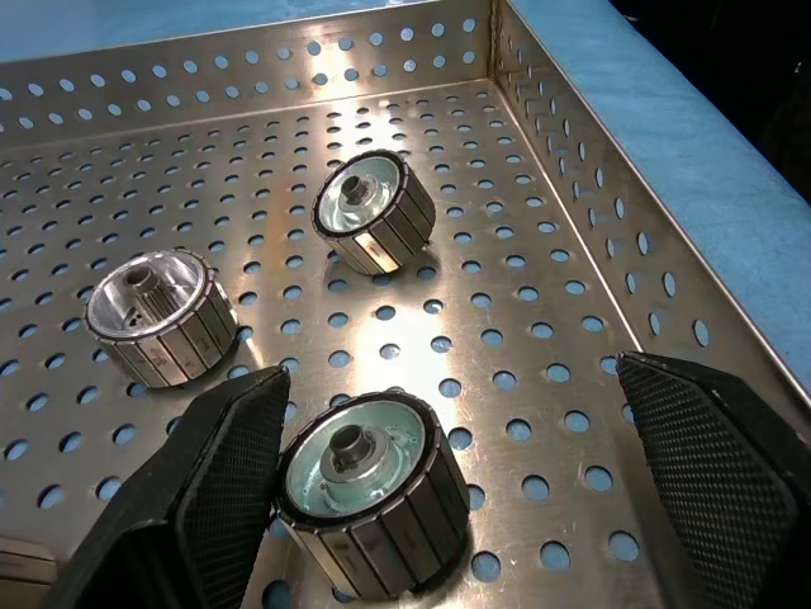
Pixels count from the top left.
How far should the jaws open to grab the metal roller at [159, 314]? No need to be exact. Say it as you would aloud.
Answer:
Four centimetres
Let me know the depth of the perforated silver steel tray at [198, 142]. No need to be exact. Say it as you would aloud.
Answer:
Twenty-four centimetres
